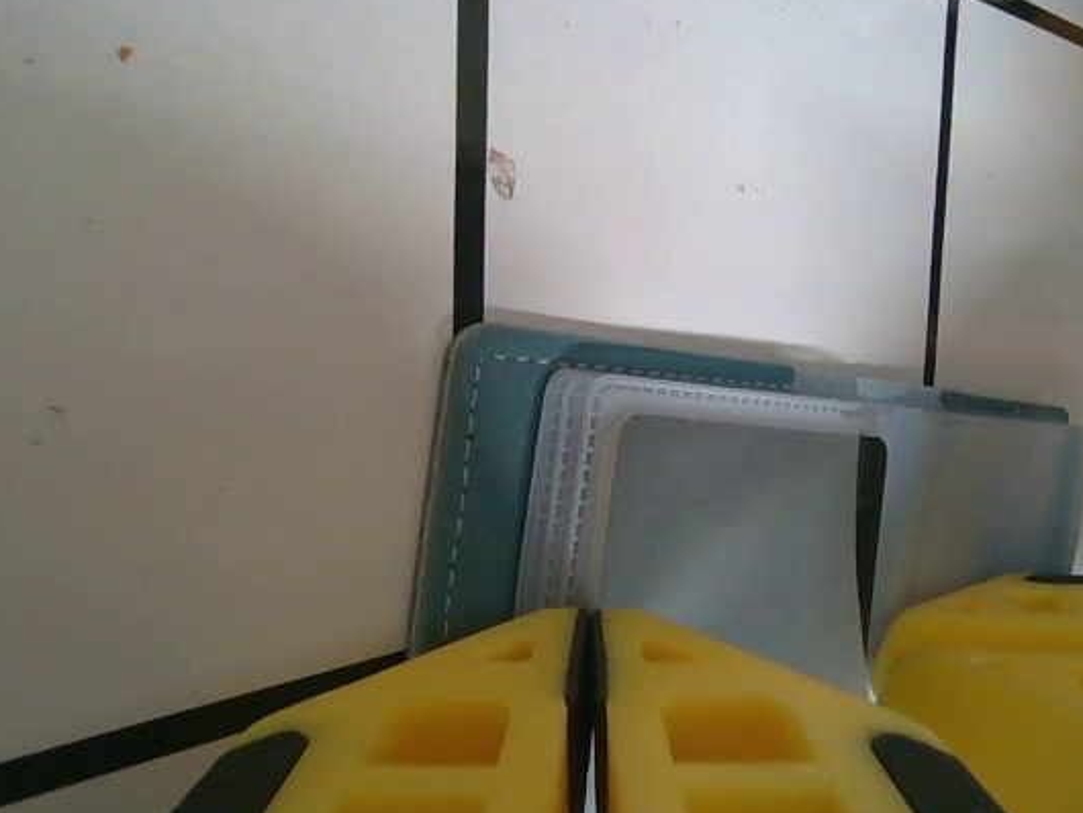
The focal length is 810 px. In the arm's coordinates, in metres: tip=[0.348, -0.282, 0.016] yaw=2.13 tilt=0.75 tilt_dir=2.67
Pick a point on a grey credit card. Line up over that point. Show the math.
Grey credit card: at (732, 532)
Spot straight below the gripper: (535, 616)
Offset right in the picture: about 0.027 m
Offset up in the picture: about 0.008 m
Picture right, in the arm's axes = (cos(yaw), sin(yaw)) = (cos(2.13), sin(2.13)) = (-0.531, 0.848)
Picture up, in the arm's axes = (-sin(yaw), cos(yaw)) = (-0.848, -0.531)
Move = offset right * picture right + offset up * picture up = 0.027 * (-0.531, 0.848) + 0.008 * (-0.848, -0.531) = (-0.021, 0.019) m
Target = tip + move = (0.348, -0.282) + (-0.021, 0.019) = (0.327, -0.263) m
Distance to move = sqrt((-0.021)^2 + 0.019^2) = 0.028 m
Already lined up (within 0.02 m)? 0.028 >= 0.02, so no
